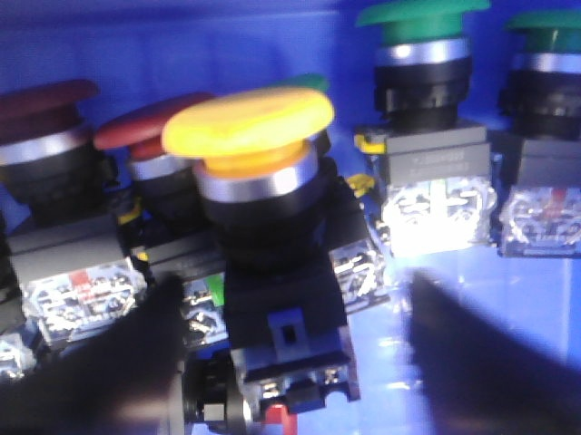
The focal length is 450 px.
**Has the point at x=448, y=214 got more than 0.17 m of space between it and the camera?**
No

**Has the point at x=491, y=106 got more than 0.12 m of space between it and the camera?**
Yes

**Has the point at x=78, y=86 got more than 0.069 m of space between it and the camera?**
Yes

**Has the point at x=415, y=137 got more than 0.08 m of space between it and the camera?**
Yes

